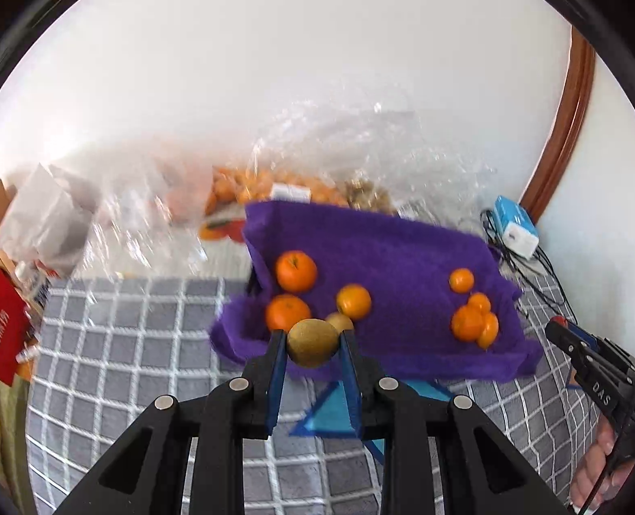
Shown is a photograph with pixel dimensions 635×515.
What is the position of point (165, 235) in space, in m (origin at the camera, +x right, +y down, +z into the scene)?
(-0.176, -0.028, 0.250)

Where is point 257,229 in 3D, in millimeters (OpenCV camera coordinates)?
(-65, -31, 268)

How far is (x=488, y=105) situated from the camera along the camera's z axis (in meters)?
0.341

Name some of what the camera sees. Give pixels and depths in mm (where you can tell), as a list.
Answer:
- purple towel [381,251]: 325 mm
- red box [5,328]
- brownish-green round fruit [310,343]: 112 mm

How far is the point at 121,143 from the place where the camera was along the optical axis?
31.9cm

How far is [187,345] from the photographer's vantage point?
20.0 cm

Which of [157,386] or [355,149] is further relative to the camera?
[355,149]

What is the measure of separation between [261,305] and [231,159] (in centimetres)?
29.1

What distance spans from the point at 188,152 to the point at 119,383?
37.1cm

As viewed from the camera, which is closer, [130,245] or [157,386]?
[157,386]

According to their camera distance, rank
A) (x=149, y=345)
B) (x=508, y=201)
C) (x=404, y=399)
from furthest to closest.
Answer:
(x=508, y=201) > (x=149, y=345) > (x=404, y=399)

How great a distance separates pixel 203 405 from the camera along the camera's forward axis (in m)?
0.064

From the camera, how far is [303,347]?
0.112 m

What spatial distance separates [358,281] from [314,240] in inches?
3.10

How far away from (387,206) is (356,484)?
0.340m

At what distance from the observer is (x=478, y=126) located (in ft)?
1.237

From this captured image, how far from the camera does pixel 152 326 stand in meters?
0.203

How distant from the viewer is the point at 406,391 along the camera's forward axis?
0.219ft
